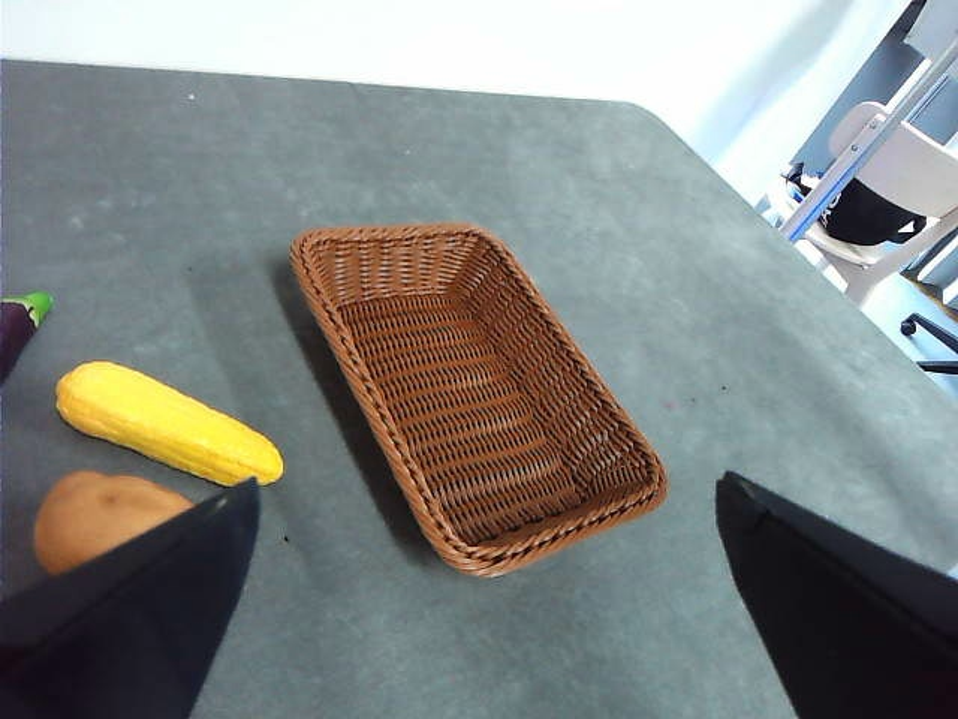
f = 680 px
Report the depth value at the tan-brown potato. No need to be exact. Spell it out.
Thirteen inches.
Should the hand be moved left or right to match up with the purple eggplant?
Left.
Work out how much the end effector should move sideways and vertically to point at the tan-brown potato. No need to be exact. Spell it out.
Left by eight inches, then down by five inches.
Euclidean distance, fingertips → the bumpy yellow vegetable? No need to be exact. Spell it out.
Thirteen inches.
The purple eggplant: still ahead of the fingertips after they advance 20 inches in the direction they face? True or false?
False.
